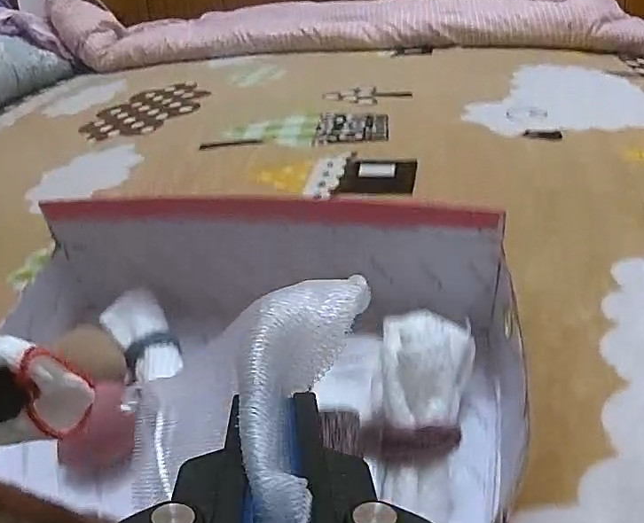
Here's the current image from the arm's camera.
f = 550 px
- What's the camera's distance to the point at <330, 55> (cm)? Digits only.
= 102.9
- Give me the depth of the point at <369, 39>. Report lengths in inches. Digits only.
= 40.5
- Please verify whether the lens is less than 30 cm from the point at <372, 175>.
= No
